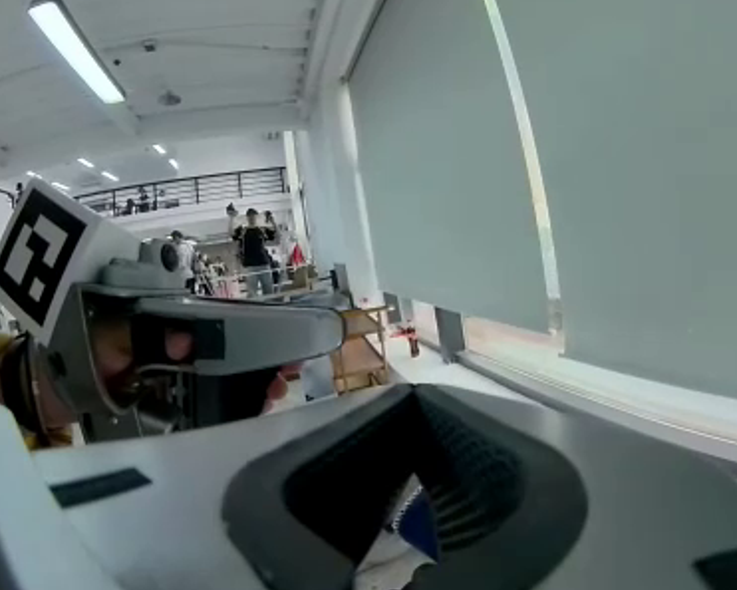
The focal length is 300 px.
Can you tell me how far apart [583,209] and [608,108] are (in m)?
0.25

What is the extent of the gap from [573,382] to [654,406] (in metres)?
0.33

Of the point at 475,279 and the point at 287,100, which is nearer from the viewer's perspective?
the point at 475,279

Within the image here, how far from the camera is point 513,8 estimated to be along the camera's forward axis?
1.785 feet

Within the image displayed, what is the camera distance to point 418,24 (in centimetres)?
99.2

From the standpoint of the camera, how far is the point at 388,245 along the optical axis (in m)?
1.93

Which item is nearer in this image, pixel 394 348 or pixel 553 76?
pixel 553 76

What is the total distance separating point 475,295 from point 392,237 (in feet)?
2.78

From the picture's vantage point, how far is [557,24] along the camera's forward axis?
0.45 m

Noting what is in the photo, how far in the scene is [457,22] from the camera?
770 mm

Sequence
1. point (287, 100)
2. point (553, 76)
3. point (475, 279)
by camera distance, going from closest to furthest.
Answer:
1. point (553, 76)
2. point (475, 279)
3. point (287, 100)

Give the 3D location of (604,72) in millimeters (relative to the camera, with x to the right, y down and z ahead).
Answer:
(506, -467, 406)

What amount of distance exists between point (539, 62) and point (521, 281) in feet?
2.14

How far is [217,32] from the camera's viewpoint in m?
1.59

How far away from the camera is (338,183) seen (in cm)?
221.9

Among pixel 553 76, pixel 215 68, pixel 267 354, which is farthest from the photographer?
pixel 215 68

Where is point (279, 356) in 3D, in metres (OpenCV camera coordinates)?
(-0.045, 0.031, 0.154)

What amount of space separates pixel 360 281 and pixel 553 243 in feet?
5.70

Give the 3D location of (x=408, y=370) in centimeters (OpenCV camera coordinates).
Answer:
(21.1, 41.9, 166.4)

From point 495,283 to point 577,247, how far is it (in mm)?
371

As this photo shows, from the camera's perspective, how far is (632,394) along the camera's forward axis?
2.595ft

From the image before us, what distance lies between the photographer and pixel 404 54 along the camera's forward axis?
1172 mm
